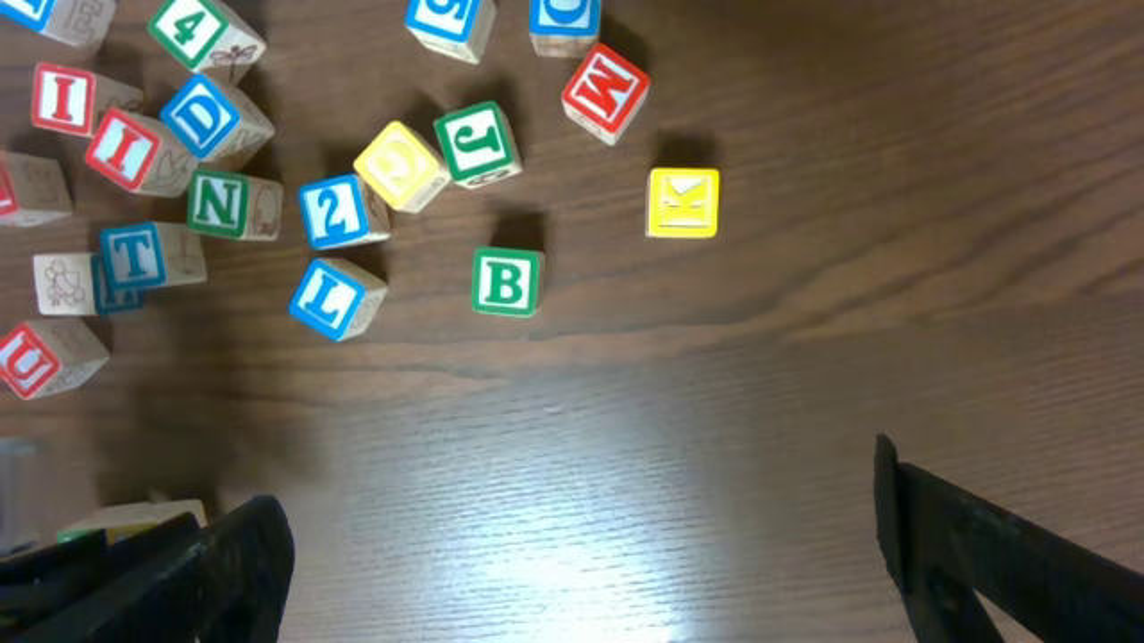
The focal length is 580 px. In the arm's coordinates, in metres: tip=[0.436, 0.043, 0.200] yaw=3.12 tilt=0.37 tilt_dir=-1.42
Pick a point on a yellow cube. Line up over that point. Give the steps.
Yellow cube: pixel (681, 188)
Going straight down, the gripper lands at: (594, 360)
Error right in the picture ~ 0.038 m
Error up in the picture ~ 0.084 m
Picture right, in the arm's axes = (cos(yaw), sin(yaw)) = (cos(3.12), sin(3.12)) = (-1.000, 0.022)
Picture up, in the arm's axes = (-sin(yaw), cos(yaw)) = (-0.022, -1.000)
Move = error right * picture right + error up * picture up = 0.038 * (-1.000, 0.022) + 0.084 * (-0.022, -1.000) = (-0.040, -0.083) m
Goal = tip + move = (0.436, 0.043) + (-0.040, -0.083) = (0.396, -0.040) m
Length of the move = sqrt((-0.040)**2 + (-0.083)**2) = 0.092 m
Lined up to begin with (within 0.02 m)? 0.092 >= 0.02, so no
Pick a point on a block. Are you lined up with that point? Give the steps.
Block: pixel (340, 297)
Going straight down, the gripper lands at: (594, 360)
Error right in the picture ~ -0.121 m
Error up in the picture ~ 0.032 m
Picture right, in the arm's axes = (cos(yaw), sin(yaw)) = (cos(3.12), sin(3.12)) = (-1.000, 0.022)
Picture up, in the arm's axes = (-sin(yaw), cos(yaw)) = (-0.022, -1.000)
Move = error right * picture right + error up * picture up = -0.121 * (-1.000, 0.022) + 0.032 * (-0.022, -1.000) = (0.120, -0.035) m
Goal = tip + move = (0.436, 0.043) + (0.120, -0.035) = (0.556, 0.008) m
Length of the move = sqrt(0.120**2 + (-0.035)**2) = 0.125 m
Lined up (within 0.02 m)? 0.125 >= 0.02, so no
